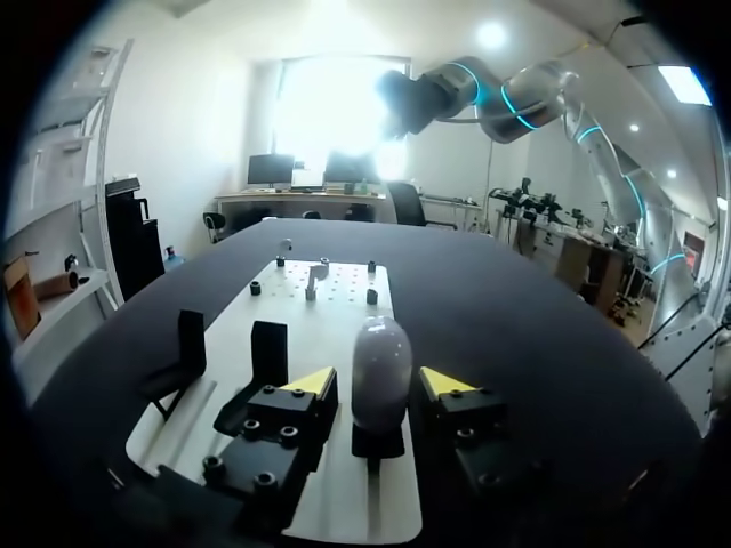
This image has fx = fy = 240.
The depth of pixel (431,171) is 2625 mm.
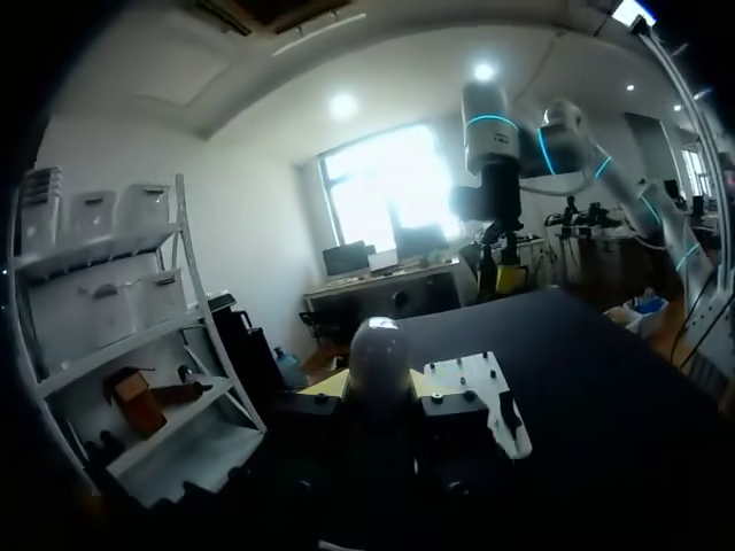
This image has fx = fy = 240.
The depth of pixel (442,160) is 2692 mm.
